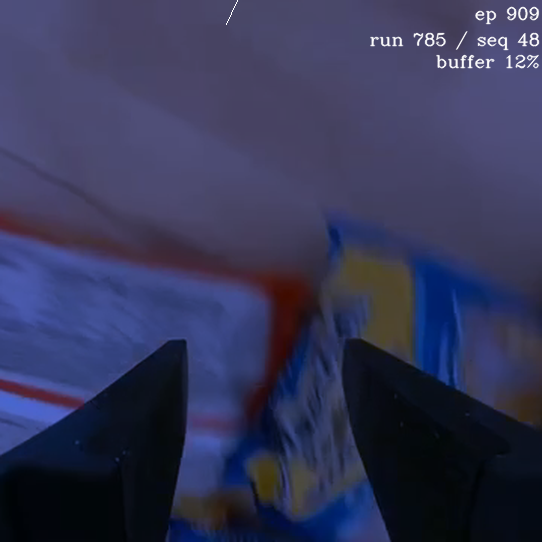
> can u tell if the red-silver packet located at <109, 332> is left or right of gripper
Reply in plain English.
The red-silver packet located at <109, 332>? left.
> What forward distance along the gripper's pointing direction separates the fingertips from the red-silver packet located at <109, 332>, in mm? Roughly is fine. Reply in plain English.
About 70mm along the axis.
